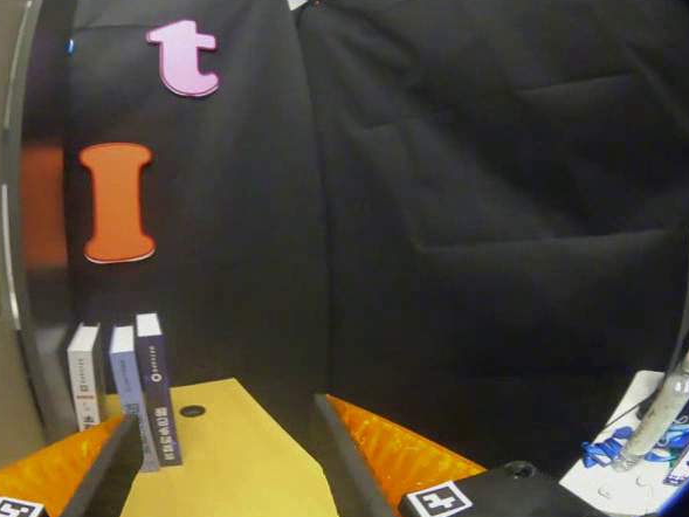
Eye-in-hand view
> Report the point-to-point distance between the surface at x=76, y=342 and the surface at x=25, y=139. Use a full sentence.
Measured point to point, the surface at x=76, y=342 and the surface at x=25, y=139 are 14.2 inches apart.
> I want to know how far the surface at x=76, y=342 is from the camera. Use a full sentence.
The surface at x=76, y=342 sits 17.6 inches from the camera.
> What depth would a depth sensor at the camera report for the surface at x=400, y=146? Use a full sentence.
The surface at x=400, y=146 appears at a camera distance of 35.6 inches.
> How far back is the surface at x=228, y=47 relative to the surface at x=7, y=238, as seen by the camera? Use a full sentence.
Taking the surface at x=7, y=238 as the reference, the surface at x=228, y=47 is farther away by 21.8 inches.
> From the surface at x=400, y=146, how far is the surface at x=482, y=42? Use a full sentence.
The Euclidean distance from the surface at x=400, y=146 to the surface at x=482, y=42 measures 14.9 inches.
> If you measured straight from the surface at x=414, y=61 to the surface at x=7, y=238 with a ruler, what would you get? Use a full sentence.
The surface at x=7, y=238 lies at a distance from the surface at x=414, y=61 of about 36.6 inches.
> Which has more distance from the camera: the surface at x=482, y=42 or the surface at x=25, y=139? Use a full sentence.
As for the surface at x=25, y=139 and the surface at x=482, y=42, the farther away is the surface at x=482, y=42.
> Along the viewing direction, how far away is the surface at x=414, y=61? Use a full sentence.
The distance between the lens and the surface at x=414, y=61 is 31.8 inches.
